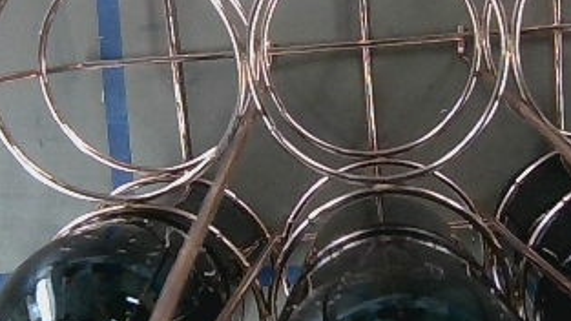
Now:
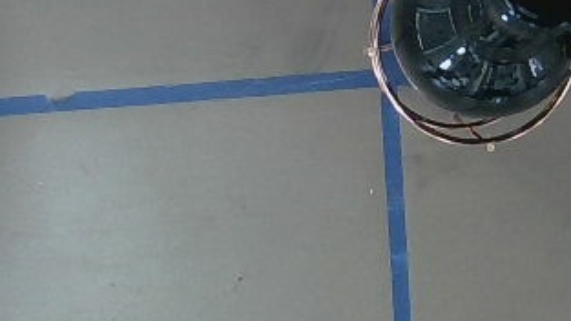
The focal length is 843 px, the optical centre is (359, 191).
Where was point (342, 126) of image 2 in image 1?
out of view
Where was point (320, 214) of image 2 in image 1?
out of view
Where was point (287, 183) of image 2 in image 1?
out of view
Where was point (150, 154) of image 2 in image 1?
out of view
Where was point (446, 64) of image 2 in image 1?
out of view
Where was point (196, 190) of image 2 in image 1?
out of view
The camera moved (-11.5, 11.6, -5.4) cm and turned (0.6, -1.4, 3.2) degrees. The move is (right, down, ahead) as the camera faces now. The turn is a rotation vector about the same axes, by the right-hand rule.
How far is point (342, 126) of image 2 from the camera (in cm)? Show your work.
In image 1: out of view, so can't triangulate
Depth by eye ≈ 47.1 cm
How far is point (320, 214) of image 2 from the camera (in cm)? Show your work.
In image 1: out of view, so can't triangulate
Depth by eye ≈ 48.1 cm
